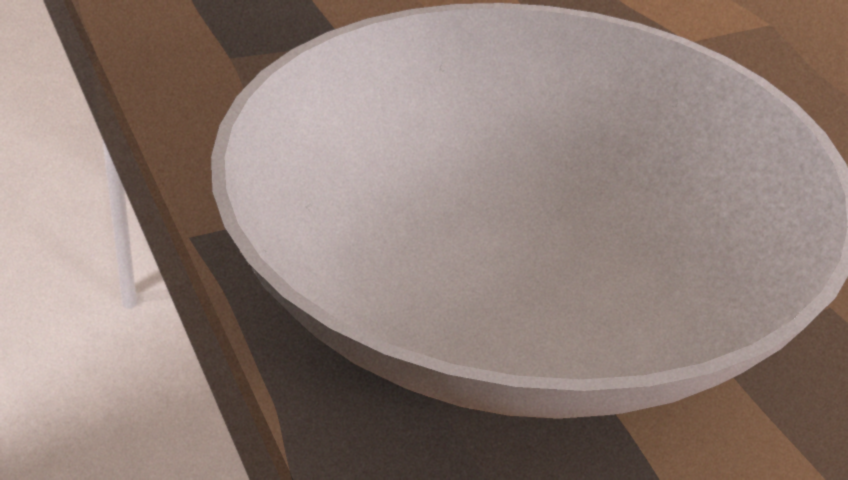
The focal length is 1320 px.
Query: From this vantage point, how far off is pixel (748, 226)? In centimeters, please.
Result: Looks like 32.6 centimeters.
Query: Looking at this photo, what's the depth of the bowl @ (533, 206)? In centimeters, please.
Result: About 34.9 centimeters from the camera.
Query: Give an estimate of the distance between the bowl @ (533, 206) and pixel (579, 355). In centimeters, please.
Result: Estimated: 5.7 centimeters.
Query: Could you estimate how far pixel (579, 355) is from the camera? In centimeters, please.
Result: It's about 30.6 centimeters away.
Query: Could you estimate how far pixel (574, 240) is from the camera? In centimeters, please.
Result: Approximately 33.9 centimeters.
Query: Can you tell how far pixel (399, 8) is from the camera? In centimeters, please.
Result: Around 43.6 centimeters.
